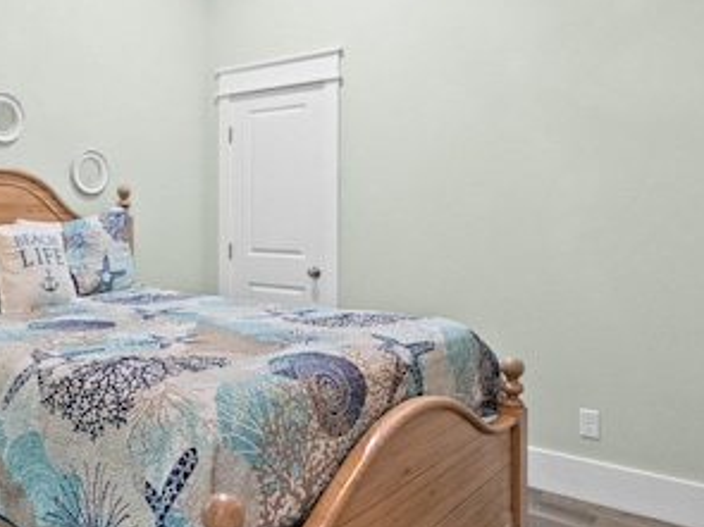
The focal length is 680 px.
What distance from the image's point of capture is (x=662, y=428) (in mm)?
3157

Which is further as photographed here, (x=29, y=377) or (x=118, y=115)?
(x=118, y=115)

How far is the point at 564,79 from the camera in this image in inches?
127

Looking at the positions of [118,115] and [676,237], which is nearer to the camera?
[676,237]

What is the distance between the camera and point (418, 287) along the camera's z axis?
3.66 m

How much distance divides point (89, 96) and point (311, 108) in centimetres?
127

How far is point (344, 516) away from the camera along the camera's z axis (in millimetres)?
1580

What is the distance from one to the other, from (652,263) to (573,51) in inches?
38.2

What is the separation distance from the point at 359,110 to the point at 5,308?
213cm

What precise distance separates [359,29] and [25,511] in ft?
9.73

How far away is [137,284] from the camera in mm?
3781

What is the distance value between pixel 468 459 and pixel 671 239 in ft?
4.77

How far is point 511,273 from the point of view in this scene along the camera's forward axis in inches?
135

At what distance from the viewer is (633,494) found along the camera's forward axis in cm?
321

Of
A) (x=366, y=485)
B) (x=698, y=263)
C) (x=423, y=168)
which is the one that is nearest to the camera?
(x=366, y=485)

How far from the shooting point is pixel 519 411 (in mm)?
2553

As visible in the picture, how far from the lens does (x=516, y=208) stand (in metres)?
3.38

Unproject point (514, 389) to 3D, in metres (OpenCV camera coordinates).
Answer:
(0.53, 0.42, 2.55)

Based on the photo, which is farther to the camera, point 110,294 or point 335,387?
point 110,294

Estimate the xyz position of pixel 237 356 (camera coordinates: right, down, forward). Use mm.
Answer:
(-322, 250, 1853)

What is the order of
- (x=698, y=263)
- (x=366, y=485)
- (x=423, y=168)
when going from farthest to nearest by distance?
(x=423, y=168)
(x=698, y=263)
(x=366, y=485)

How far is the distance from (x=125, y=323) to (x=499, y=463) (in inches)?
53.0

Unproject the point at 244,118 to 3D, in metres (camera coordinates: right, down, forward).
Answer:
(-0.69, -0.92, 4.19)
